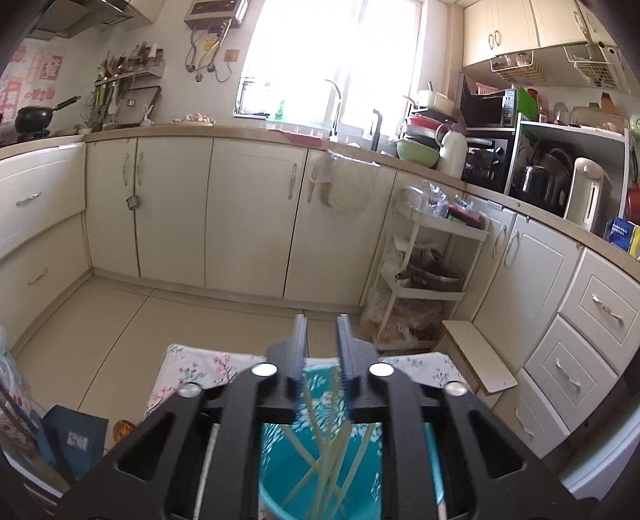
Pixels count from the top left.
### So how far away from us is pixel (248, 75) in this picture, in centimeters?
114.6 cm

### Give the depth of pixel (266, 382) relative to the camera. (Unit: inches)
2.9 in

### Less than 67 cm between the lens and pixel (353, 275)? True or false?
False

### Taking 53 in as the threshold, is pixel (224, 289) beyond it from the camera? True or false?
False

